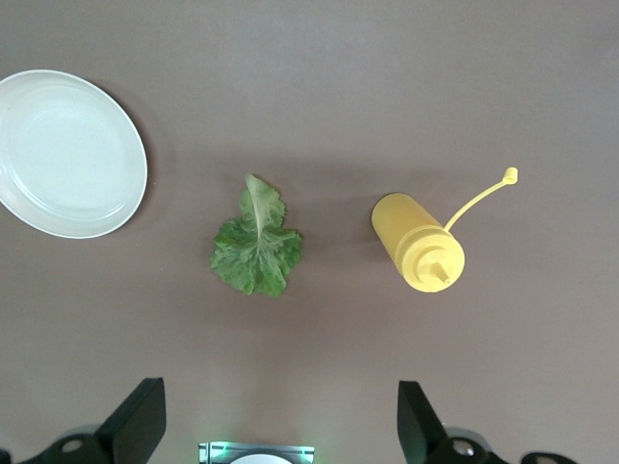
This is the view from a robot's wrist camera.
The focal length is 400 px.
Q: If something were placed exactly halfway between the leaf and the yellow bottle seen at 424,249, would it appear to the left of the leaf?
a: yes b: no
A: b: no
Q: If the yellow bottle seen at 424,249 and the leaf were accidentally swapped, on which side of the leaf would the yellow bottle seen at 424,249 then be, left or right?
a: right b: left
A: b: left
